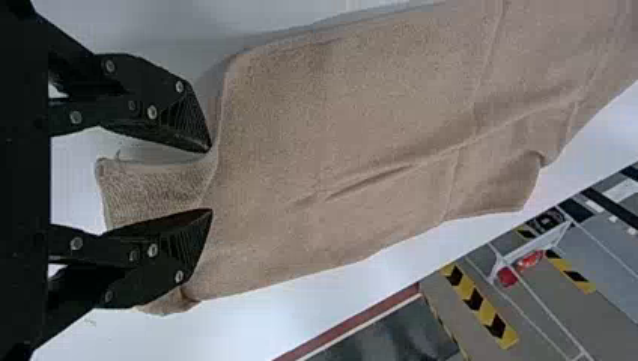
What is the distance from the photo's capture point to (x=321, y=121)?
11.59 inches

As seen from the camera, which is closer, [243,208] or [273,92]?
[273,92]

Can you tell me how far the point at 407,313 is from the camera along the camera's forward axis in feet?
10.741

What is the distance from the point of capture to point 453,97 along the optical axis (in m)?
0.340

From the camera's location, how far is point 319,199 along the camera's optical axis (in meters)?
0.354

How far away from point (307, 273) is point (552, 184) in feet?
1.689

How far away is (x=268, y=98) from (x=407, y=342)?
427.4cm

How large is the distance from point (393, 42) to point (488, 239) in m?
0.527

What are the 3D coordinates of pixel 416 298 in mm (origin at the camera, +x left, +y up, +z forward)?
(-883, -1145, 3119)

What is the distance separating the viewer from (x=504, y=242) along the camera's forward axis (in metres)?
2.313

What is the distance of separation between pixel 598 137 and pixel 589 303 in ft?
6.515

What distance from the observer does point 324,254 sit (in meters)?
0.418

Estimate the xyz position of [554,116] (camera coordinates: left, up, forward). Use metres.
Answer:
(-0.314, 0.085, 0.441)

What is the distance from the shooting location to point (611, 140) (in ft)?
2.030

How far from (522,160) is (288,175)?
359 millimetres

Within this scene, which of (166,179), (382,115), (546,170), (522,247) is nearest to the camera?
(166,179)

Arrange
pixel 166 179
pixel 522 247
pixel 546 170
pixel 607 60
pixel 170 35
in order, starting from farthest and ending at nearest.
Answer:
pixel 522 247, pixel 546 170, pixel 607 60, pixel 166 179, pixel 170 35

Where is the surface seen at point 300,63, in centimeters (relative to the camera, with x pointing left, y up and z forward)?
(1.8, 9.0, 25.4)

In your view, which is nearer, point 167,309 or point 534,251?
point 167,309

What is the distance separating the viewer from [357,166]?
0.343 metres

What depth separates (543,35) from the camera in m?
0.350

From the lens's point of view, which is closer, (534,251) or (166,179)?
(166,179)

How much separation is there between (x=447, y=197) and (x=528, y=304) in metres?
2.039
